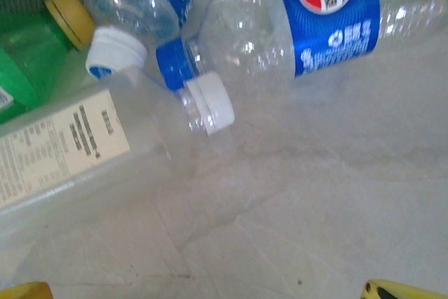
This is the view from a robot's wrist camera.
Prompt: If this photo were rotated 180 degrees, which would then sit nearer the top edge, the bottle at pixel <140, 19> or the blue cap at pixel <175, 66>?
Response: the blue cap

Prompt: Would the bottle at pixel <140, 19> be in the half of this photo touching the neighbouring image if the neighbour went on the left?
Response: yes

